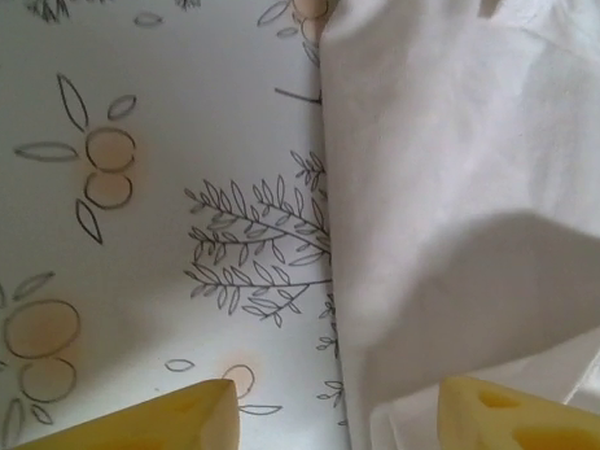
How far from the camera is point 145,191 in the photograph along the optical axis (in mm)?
108

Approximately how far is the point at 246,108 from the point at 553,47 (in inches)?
4.34

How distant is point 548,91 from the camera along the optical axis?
6.46 inches

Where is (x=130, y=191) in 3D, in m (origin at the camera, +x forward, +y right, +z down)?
(0.106, -0.035, -0.007)

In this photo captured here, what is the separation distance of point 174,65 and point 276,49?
0.026 m

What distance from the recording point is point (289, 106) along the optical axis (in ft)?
0.405

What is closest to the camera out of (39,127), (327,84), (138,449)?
(138,449)

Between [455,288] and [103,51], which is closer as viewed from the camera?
[103,51]

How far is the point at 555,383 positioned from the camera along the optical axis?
0.459 ft

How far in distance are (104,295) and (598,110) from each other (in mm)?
168

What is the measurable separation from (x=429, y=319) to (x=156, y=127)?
0.092 metres

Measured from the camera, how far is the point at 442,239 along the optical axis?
0.495 feet

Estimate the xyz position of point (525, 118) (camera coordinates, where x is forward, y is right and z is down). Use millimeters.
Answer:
(162, 75, -35)

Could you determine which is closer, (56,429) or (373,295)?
(56,429)

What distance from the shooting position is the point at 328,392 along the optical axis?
131 millimetres

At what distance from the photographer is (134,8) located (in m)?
0.105

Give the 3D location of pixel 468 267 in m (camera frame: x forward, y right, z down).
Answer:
(0.156, 0.053, 0.013)

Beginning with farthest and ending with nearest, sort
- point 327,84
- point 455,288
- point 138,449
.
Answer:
1. point 455,288
2. point 327,84
3. point 138,449

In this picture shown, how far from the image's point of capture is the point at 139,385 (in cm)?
10.8

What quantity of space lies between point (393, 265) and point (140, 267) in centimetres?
6.8

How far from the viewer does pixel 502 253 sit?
0.164 meters

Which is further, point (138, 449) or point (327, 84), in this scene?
point (327, 84)

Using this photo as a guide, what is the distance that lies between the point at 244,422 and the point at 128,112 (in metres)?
0.074
